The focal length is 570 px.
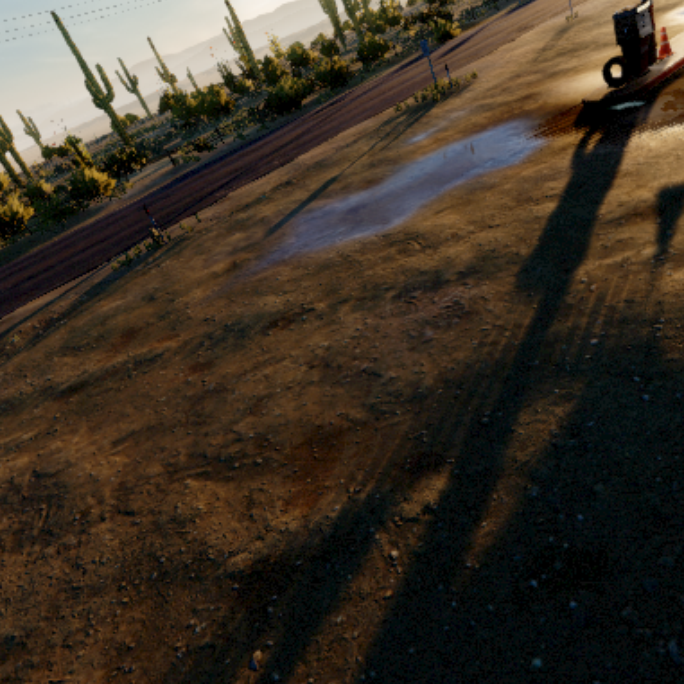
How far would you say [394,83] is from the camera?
91.3ft

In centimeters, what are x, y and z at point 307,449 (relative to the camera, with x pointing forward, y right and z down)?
(679, -36, 127)

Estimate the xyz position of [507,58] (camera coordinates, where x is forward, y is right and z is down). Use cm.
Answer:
(2281, 672, -1131)

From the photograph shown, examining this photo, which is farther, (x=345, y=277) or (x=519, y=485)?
(x=345, y=277)

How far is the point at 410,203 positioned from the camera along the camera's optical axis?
12722 millimetres

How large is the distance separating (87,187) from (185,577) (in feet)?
87.0

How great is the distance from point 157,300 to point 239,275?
2.07 metres

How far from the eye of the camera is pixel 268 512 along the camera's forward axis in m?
6.14

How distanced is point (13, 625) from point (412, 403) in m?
4.75

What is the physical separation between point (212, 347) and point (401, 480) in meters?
5.56

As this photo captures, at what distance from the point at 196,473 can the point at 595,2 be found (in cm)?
3013

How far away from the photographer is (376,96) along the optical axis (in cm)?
2657

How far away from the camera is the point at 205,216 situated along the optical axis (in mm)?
18648

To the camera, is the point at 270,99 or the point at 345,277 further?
the point at 270,99

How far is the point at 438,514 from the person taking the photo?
16.8 feet

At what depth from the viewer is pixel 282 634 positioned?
15.7 ft

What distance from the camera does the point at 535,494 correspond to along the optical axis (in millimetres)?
4847

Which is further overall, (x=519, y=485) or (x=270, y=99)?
(x=270, y=99)

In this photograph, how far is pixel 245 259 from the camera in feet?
45.2

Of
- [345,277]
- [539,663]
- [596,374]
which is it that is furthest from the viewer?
[345,277]

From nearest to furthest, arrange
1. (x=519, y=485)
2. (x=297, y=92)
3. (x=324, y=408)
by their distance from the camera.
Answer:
(x=519, y=485), (x=324, y=408), (x=297, y=92)

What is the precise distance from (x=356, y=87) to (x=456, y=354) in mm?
29313

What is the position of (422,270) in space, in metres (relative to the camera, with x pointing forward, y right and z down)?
(9.53, 1.40, -1.18)
